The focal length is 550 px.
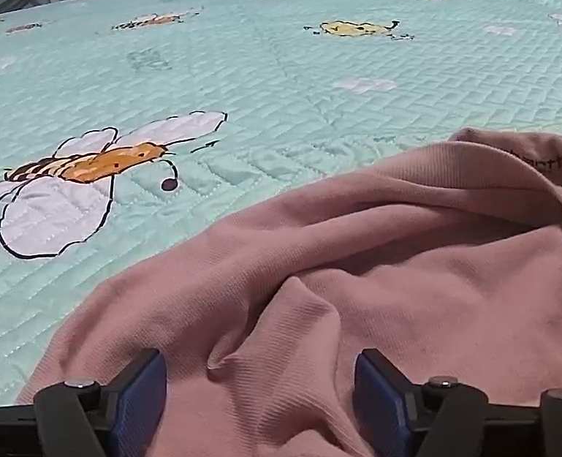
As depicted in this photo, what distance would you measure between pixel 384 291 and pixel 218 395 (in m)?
0.057

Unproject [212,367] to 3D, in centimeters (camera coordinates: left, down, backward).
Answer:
(1.9, 3.9, -14.9)

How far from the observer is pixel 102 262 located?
230 millimetres

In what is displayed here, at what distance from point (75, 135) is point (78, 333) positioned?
26.0 cm

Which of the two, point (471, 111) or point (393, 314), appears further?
point (471, 111)

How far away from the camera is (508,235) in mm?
174

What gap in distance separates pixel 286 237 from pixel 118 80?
386 mm

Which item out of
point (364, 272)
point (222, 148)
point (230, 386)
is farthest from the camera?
point (222, 148)

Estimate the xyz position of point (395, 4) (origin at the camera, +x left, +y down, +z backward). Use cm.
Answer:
(-19.2, -36.9, -83.4)

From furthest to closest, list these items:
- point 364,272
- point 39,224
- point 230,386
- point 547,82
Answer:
point 547,82
point 39,224
point 364,272
point 230,386

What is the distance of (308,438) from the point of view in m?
0.123

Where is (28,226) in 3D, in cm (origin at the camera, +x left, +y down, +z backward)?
(13.1, -0.1, -26.1)

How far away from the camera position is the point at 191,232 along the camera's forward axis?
9.69 inches

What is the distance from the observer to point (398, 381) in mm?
114

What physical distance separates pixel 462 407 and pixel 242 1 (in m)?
0.951

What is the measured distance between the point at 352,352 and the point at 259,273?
36 millimetres

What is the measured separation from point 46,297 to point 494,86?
390mm

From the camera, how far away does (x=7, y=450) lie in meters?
0.087

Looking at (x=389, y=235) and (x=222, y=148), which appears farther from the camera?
(x=222, y=148)

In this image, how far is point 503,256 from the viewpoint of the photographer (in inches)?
6.41

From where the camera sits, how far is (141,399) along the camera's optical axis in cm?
11.6

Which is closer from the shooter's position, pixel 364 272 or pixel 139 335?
pixel 139 335

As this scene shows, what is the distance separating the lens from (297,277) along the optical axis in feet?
0.538
